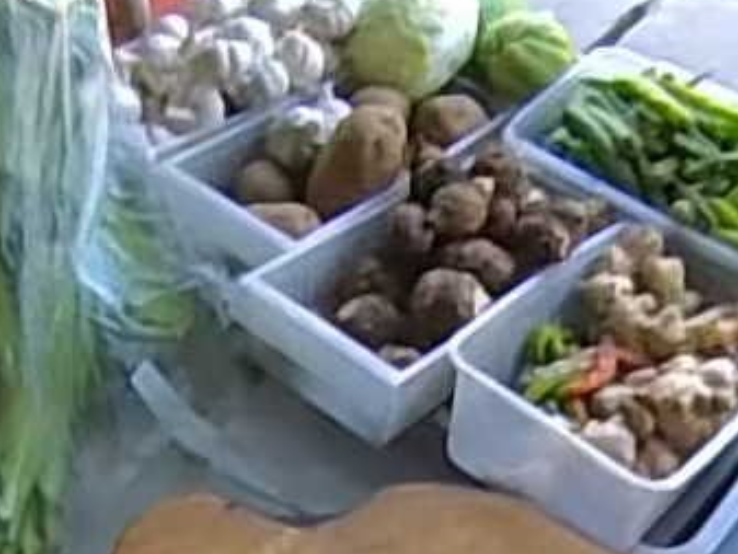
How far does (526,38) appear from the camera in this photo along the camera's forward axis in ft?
3.338

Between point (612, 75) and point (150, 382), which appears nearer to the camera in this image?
point (150, 382)

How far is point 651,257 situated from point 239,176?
0.978ft

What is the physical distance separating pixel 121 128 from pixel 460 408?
313mm

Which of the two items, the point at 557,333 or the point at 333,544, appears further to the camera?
the point at 557,333

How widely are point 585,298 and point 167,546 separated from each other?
0.327m

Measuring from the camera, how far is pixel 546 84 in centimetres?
101.4

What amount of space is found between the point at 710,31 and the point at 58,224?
78.99 inches

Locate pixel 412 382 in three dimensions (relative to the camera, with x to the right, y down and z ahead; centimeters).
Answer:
(2.6, 6.1, 76.9)

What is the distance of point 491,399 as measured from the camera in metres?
0.772

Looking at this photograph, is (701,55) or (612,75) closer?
(612,75)

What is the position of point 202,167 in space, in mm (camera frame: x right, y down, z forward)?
(-119, -78, 922)

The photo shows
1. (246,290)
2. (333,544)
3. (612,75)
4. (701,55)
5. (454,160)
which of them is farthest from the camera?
(701,55)

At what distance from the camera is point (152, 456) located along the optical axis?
2.791 ft

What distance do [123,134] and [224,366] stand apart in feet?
0.579

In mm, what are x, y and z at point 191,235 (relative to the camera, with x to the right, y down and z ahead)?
(-118, -28, 863)

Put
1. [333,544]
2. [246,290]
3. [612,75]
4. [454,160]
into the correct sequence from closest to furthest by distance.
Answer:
[333,544], [246,290], [454,160], [612,75]

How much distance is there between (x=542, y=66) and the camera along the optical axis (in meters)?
1.016

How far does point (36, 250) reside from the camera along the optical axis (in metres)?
0.795

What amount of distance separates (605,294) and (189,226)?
11.10 inches

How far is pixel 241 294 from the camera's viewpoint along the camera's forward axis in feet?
2.669

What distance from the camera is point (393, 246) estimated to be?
86.8 centimetres

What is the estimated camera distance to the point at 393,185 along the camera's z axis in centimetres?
90.7
